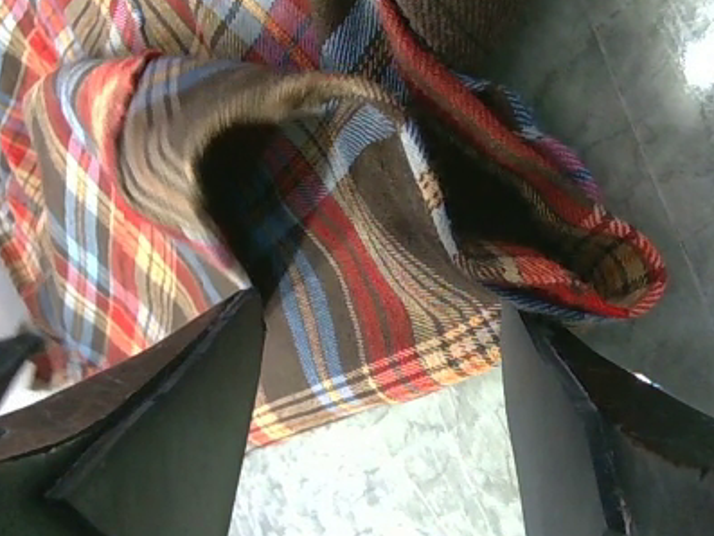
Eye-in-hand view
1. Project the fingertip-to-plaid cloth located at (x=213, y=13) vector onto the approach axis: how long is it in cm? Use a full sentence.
Only counting the approach direction, the plaid cloth located at (x=213, y=13) is forward of the fingertip plane by 6.7 cm.
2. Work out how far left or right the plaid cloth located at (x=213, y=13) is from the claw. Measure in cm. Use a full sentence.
The off-center distance of the plaid cloth located at (x=213, y=13) from the gripper centerline is 4.2 cm left.
